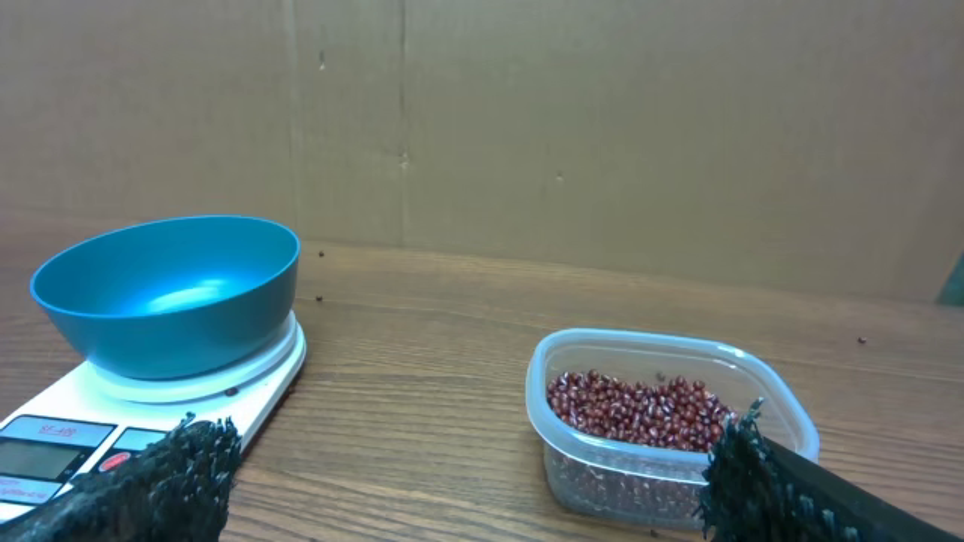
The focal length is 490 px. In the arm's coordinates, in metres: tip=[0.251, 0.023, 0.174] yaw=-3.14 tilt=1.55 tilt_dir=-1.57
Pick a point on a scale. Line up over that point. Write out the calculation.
Scale: at (91, 429)
Spot straight below the gripper: below the picture
Offset right in the picture ~ -0.237 m
Offset up in the picture ~ 0.159 m
Picture right, in the arm's axes = (cos(yaw), sin(yaw)) = (cos(-3.14), sin(-3.14)) = (-1.000, -0.002)
Picture up, in the arm's axes = (-sin(yaw), cos(yaw)) = (0.002, -1.000)
Move = offset right * picture right + offset up * picture up = -0.237 * (-1.000, -0.002) + 0.159 * (0.002, -1.000) = (0.237, -0.159) m
Goal = tip + move = (0.251, 0.023) + (0.237, -0.159) = (0.488, -0.136) m
Length of the move = sqrt(0.237**2 + (-0.159)**2) = 0.285 m
Lined up before moving (within 0.02 m)? 0.285 >= 0.02, so no
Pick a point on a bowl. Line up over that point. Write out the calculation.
Bowl: at (167, 294)
Spot straight below the gripper: below the picture
Offset right in the picture ~ -0.257 m
Offset up in the picture ~ 0.288 m
Picture right, in the arm's axes = (cos(yaw), sin(yaw)) = (cos(-3.14), sin(-3.14)) = (-1.000, -0.002)
Picture up, in the arm's axes = (-sin(yaw), cos(yaw)) = (0.002, -1.000)
Move = offset right * picture right + offset up * picture up = -0.257 * (-1.000, -0.002) + 0.288 * (0.002, -1.000) = (0.258, -0.287) m
Goal = tip + move = (0.251, 0.023) + (0.258, -0.287) = (0.509, -0.264) m
Length of the move = sqrt(0.258**2 + (-0.287)**2) = 0.386 m
Lined up before moving (within 0.02 m)? 0.386 >= 0.02, so no
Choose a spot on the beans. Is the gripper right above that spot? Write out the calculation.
Beans: at (640, 407)
Spot straight below the gripper: below the picture
Offset right in the picture ~ 0.116 m
Offset up in the picture ~ 0.183 m
Picture right, in the arm's axes = (cos(yaw), sin(yaw)) = (cos(-3.14), sin(-3.14)) = (-1.000, -0.002)
Picture up, in the arm's axes = (-sin(yaw), cos(yaw)) = (0.002, -1.000)
Move = offset right * picture right + offset up * picture up = 0.116 * (-1.000, -0.002) + 0.183 * (0.002, -1.000) = (-0.116, -0.183) m
Goal = tip + move = (0.251, 0.023) + (-0.116, -0.183) = (0.135, -0.160) m
Length of the move = sqrt((-0.116)**2 + (-0.183)**2) = 0.217 m
Lined up (within 0.02 m)? 0.217 >= 0.02, so no
